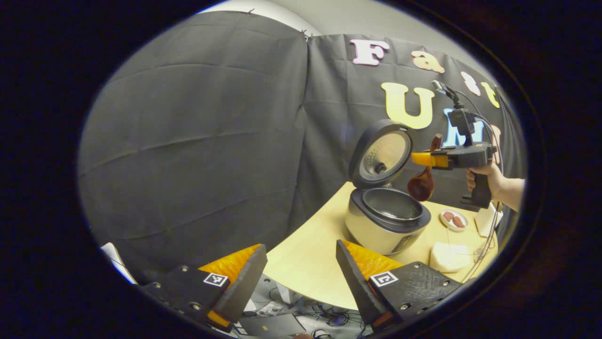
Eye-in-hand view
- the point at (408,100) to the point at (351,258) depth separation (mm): 539
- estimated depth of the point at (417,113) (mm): 637
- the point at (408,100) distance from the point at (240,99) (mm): 966
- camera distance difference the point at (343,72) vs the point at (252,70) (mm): 200
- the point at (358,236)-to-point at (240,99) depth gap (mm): 188
